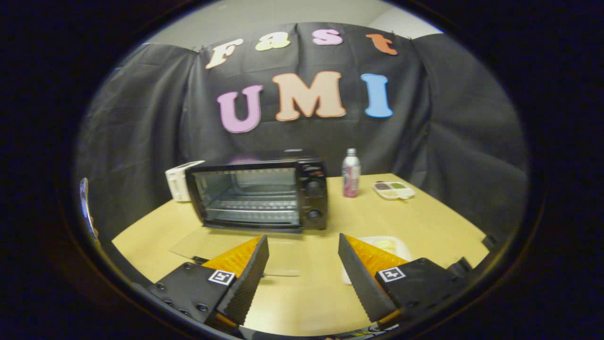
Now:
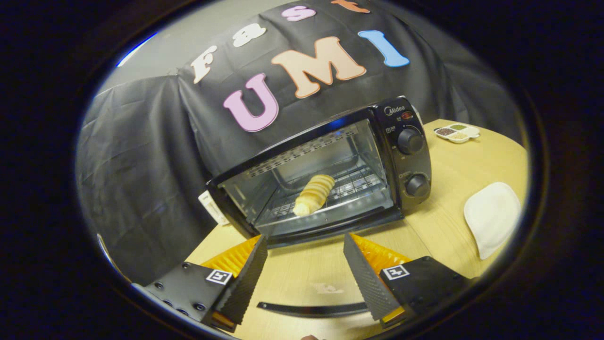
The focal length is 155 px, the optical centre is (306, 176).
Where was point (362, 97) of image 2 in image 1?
[328, 136]
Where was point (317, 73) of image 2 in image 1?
[302, 103]
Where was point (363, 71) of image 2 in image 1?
[342, 113]
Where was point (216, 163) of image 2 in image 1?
[189, 145]
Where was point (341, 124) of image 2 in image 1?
[280, 166]
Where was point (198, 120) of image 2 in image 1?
[191, 102]
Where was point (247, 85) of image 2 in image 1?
[244, 90]
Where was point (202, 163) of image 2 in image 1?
[178, 141]
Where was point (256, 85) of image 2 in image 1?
[251, 94]
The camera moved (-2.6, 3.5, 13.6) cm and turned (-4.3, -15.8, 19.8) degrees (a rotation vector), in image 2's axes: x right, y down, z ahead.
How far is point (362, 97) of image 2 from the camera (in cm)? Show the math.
Same point in image 1: (328, 136)
Lens distortion: too large to triangulate
Depth ≈ 54.4 cm
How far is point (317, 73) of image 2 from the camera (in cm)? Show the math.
Same point in image 1: (302, 103)
Lens distortion: too large to triangulate
Depth ≈ 52.2 cm
